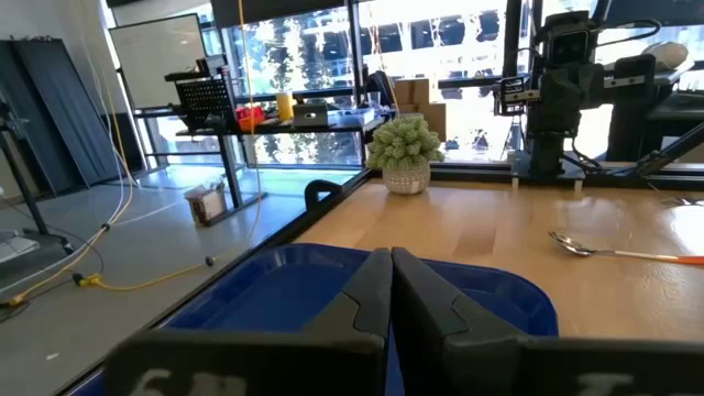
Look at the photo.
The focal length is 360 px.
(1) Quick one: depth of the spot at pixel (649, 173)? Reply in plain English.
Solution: By my estimate, the spot at pixel (649, 173) is 62 cm from the camera.
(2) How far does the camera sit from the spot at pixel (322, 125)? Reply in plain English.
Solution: The distance from the camera to the spot at pixel (322, 125) comes out to 199 cm.
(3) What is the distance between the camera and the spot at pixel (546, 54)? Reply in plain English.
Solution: The distance from the camera to the spot at pixel (546, 54) is 55 cm.
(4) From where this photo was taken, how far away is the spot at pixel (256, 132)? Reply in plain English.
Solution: Looking through the camera, the spot at pixel (256, 132) is about 220 cm away.
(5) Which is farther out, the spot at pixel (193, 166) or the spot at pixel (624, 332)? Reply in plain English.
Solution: Measured from the camera, the farther of the spot at pixel (193, 166) and the spot at pixel (624, 332) is the spot at pixel (193, 166).
